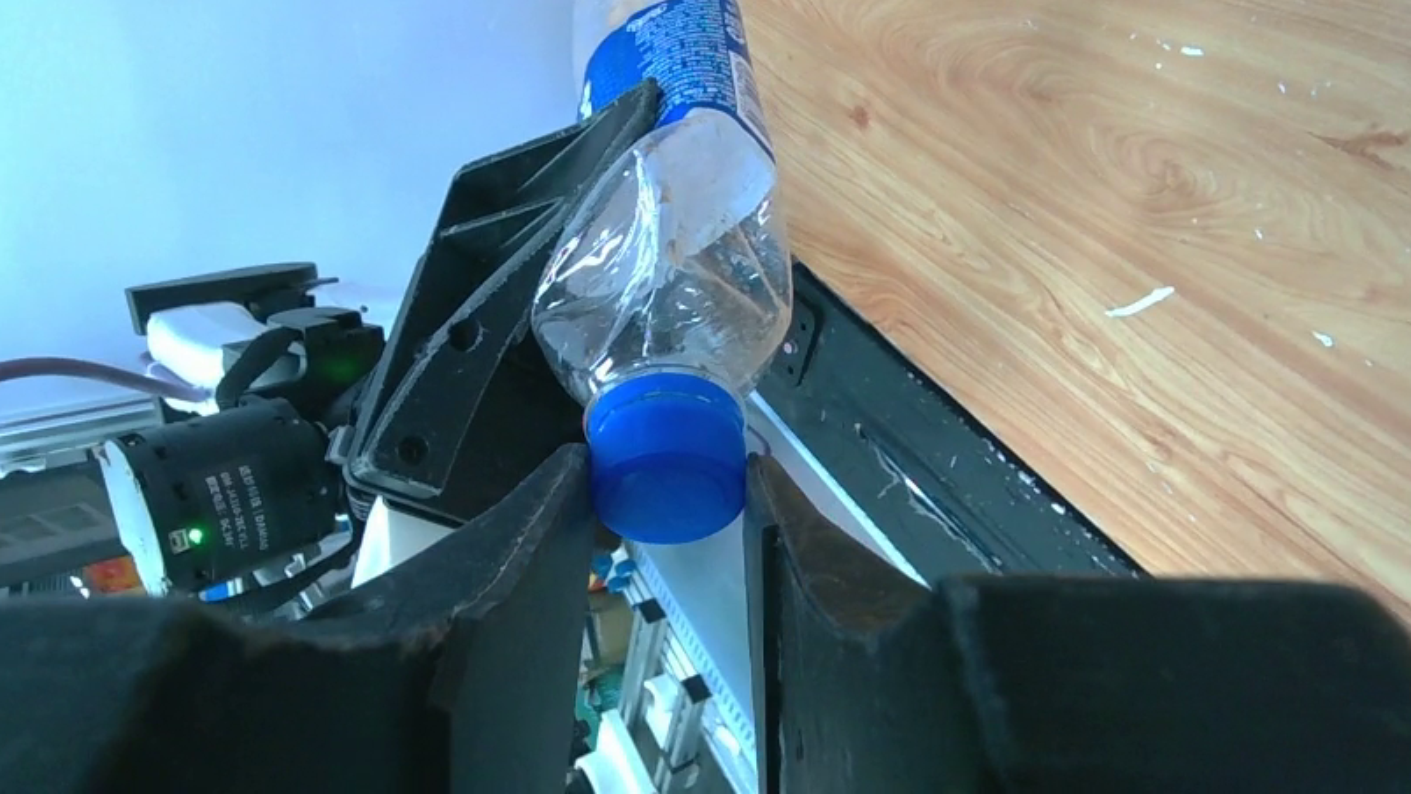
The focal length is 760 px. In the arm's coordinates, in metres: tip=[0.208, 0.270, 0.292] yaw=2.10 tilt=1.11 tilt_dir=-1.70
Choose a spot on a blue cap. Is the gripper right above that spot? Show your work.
Blue cap: pixel (667, 450)
Spot straight below the gripper: (1303, 296)
Gap right in the image: about 0.014 m (as if seen from straight overhead; perspective puts the point's pixel left of the landing spot)
Gap up in the image: about 0.009 m (as if seen from straight overhead; perspective puts the point's pixel below the landing spot)
Image right, in the arm's axes = (cos(yaw), sin(yaw)) = (cos(2.10), sin(2.10)) = (-0.505, 0.863)
Image up, in the arm's axes = (-sin(yaw), cos(yaw)) = (-0.863, -0.505)
Move = gap right * image right + gap up * image up = 0.014 * (-0.505, 0.863) + 0.009 * (-0.863, -0.505) = (-0.015, 0.008) m
New position = tip + move = (0.208, 0.270) + (-0.015, 0.008) = (0.193, 0.278) m
Distance to move = sqrt((-0.015)^2 + 0.008^2) = 0.017 m
Lined up (within 0.02 m)? 0.017 < 0.02, so yes
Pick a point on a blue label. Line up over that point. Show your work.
Blue label: pixel (678, 43)
Spot straight below the gripper: (1303, 296)
Gap right in the image: about -0.073 m
Gap up in the image: about 0.085 m
Image right, in the arm's axes = (cos(yaw), sin(yaw)) = (cos(2.10), sin(2.10)) = (-0.505, 0.863)
Image up, in the arm's axes = (-sin(yaw), cos(yaw)) = (-0.863, -0.505)
Move = gap right * image right + gap up * image up = -0.073 * (-0.505, 0.863) + 0.085 * (-0.863, -0.505) = (-0.036, -0.106) m
New position = tip + move = (0.208, 0.270) + (-0.036, -0.106) = (0.172, 0.164) m
Distance to move = sqrt((-0.036)^2 + (-0.106)^2) = 0.112 m
Already lined up (within 0.02 m)? 0.112 >= 0.02, so no
